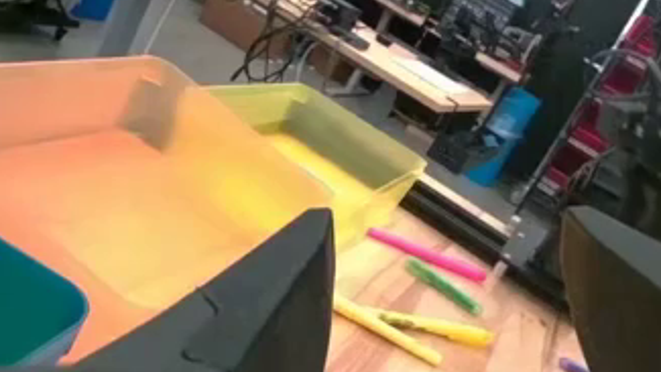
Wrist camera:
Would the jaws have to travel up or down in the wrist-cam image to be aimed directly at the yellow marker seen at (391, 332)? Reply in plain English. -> It's down.
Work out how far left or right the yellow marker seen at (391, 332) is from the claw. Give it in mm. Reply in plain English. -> 13mm left to line up with the yellow marker seen at (391, 332).
